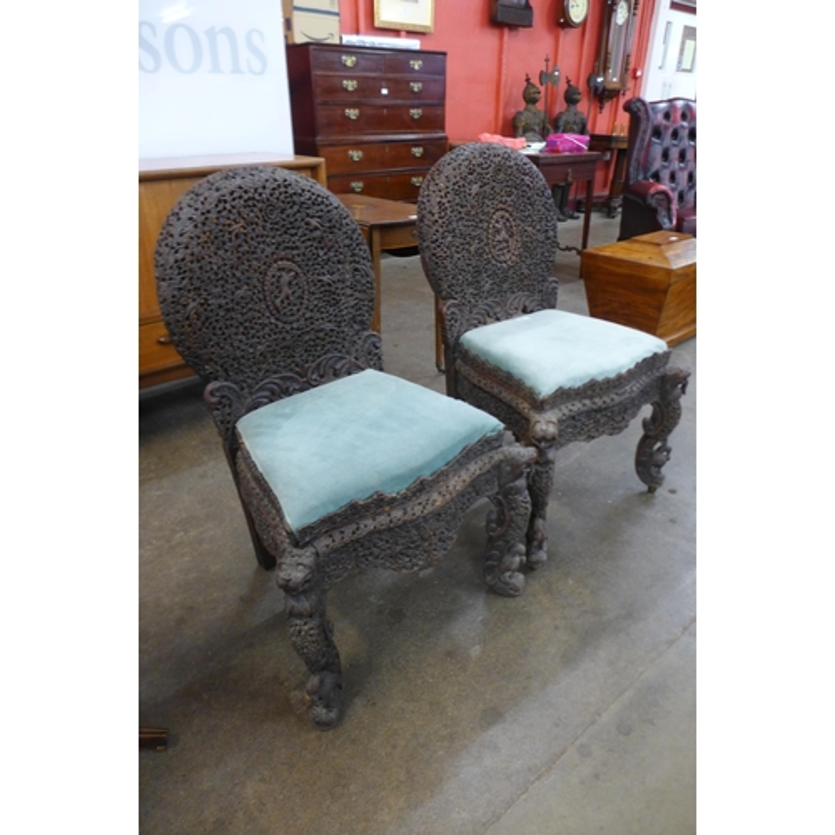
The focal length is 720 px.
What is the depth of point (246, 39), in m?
2.40
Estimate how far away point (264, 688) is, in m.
1.37
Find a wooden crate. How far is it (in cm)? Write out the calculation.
Location: (645, 284)
Edge pixels: (581, 263), (695, 301)
Span in the image = sqrt((695 - 581)**2 + (301 - 263)**2) = 120 px
Physical span ~ 45.3 cm
Depth = focal length * physical span / span in the image = 720 * 45.3 / 120 = 271.8 cm
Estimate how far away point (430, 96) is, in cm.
388.1
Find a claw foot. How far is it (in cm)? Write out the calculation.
Location: (326, 700)
Edge pixels: (326, 672), (326, 728)
Span in the image = 728 - 672 = 56 px
Physical span ~ 10.1 cm
Depth = focal length * physical span / span in the image = 720 * 10.1 / 56 = 129.9 cm
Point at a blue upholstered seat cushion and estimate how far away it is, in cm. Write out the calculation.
Location: (358, 441)
Edge pixels: (254, 461), (498, 421)
Span in the image = sqrt((498 - 254)**2 + (461 - 421)**2) = 247 px
Physical span ~ 43.5 cm
Depth = focal length * physical span / span in the image = 720 * 43.5 / 247 = 126.8 cm
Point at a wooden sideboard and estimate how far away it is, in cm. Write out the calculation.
Location: (149, 226)
Edge pixels: (139, 386), (219, 154)
Span in the image = sqrt((219 - 139)**2 + (386 - 154)**2) = 245 px
Physical span ~ 67.9 cm
Depth = focal length * physical span / span in the image = 720 * 67.9 / 245 = 199.5 cm
